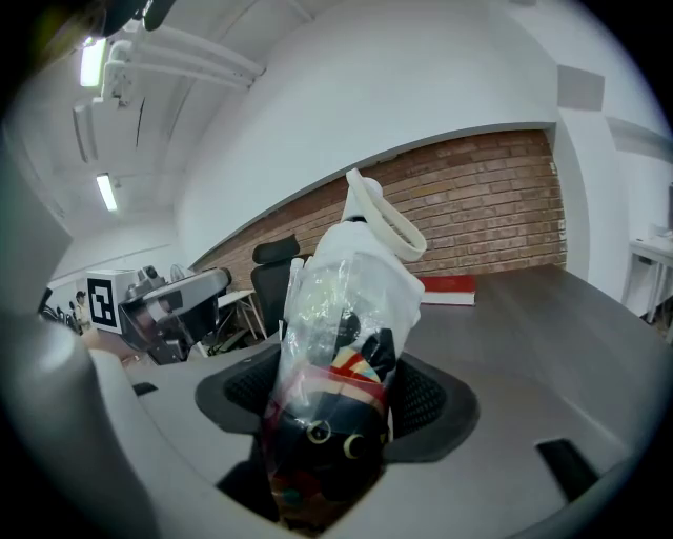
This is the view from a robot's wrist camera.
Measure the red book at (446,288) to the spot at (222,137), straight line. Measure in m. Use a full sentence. The estimated distance from the spot at (222,137) to the red book at (446,288) is 2.474 m.
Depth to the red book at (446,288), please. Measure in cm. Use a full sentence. In this image, the depth of the red book at (446,288) is roughly 51.0 cm.
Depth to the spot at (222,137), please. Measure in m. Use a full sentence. The spot at (222,137) has a depth from the camera of 1.292 m.
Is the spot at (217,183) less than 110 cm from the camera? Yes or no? no
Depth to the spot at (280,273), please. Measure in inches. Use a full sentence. The spot at (280,273) is at a depth of 43.1 in.
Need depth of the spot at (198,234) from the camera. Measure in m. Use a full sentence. Looking through the camera, the spot at (198,234) is about 2.164 m away.
